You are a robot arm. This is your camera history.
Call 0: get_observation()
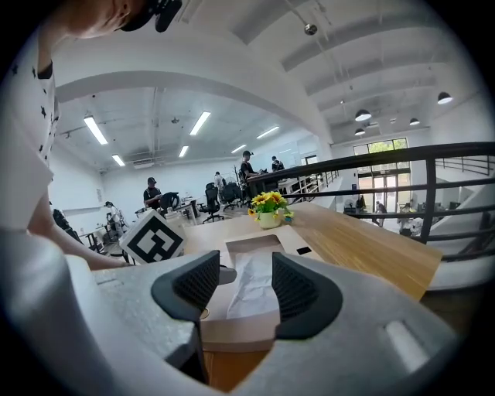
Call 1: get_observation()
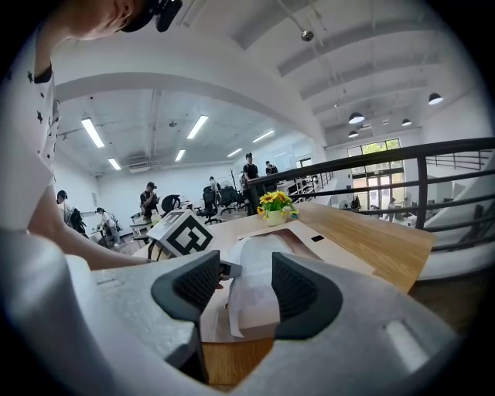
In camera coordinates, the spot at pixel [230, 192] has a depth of 466 centimeters.
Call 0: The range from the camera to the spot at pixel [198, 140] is 507 centimeters.
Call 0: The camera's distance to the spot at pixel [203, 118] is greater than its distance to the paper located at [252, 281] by 230 centimeters.
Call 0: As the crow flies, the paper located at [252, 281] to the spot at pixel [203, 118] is 335 centimeters.
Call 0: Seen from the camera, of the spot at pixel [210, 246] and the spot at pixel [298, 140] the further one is the spot at pixel [298, 140].
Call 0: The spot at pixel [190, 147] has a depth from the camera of 542 centimeters.
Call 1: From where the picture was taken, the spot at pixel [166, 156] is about 498 centimeters away.
